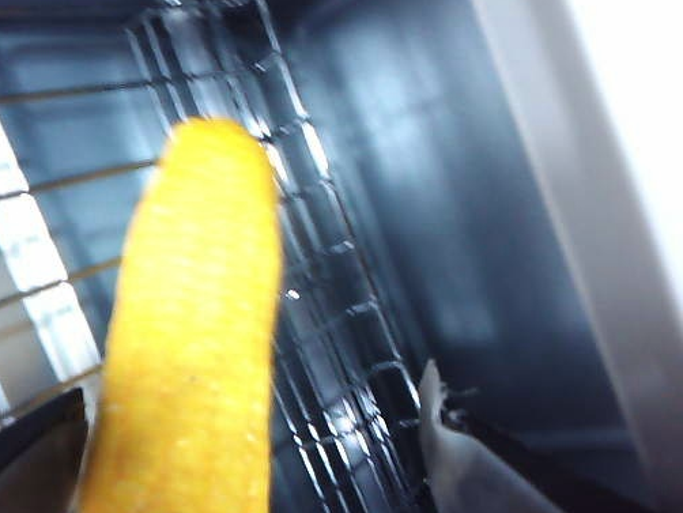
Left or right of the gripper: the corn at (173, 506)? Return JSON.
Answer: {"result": "left"}
